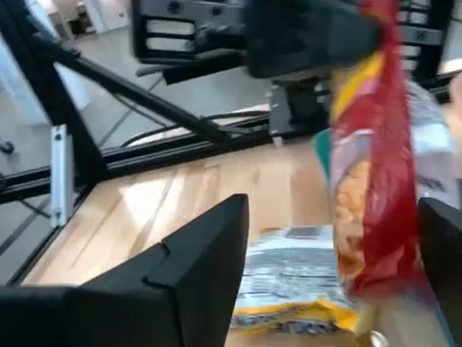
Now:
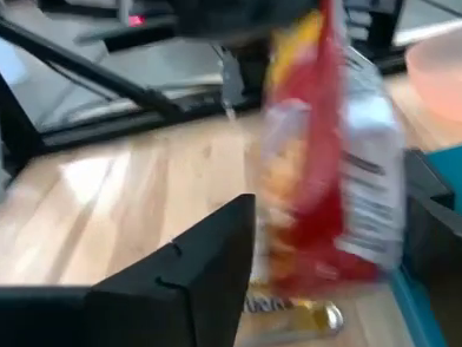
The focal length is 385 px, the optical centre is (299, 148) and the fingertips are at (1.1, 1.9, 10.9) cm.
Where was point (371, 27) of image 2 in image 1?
[419, 58]
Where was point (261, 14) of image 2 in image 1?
[323, 55]
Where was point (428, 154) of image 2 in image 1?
out of view
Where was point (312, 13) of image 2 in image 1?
[374, 53]
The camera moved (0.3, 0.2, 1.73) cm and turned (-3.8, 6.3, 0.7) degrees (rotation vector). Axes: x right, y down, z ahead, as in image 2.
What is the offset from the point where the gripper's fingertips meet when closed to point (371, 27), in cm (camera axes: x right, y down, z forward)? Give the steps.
Match in image 1: (419, 58)
Lens distortion: small
With the camera's turn undone = (419, 58) rotated by (3.8, -6.3, -0.7) degrees = (374, 32)
Parallax in y = 32 − 27 = 5 px, too small to triangulate
Estimated depth ≈ 22.5 cm
Right of the camera = (x − centre x) × depth / focal length = (371 − 299) × 22.5 / 385 = 4.2 cm
Down from the camera = (y − centre y) × depth / focal length = (27 − 148) × 22.5 / 385 = -7.1 cm
From the fingertips = (right, down, depth) − fingertips = (4.2, -7.1, 22.5) − (1.1, 1.9, 10.9) = (3.1, -9.0, 11.6) cm
Would the fingertips close on that exact spot? no
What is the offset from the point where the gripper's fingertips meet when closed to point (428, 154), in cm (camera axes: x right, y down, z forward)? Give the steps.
Match in image 1: out of view, so can't triangulate
Estimated depth ≈ 30.2 cm
Right of the camera = (x − centre x) × depth / focal length = (428 − 299) × 30.2 / 385 = 10.1 cm
Down from the camera = (y − centre y) × depth / focal length = (154 − 148) × 30.2 / 385 = 0.5 cm
From the fingertips = (right, down, depth) − fingertips = (10.1, 0.5, 30.2) − (1.1, 1.9, 10.9) = (9.0, -1.4, 19.3) cm
Would the fingertips close on that exact spot? no
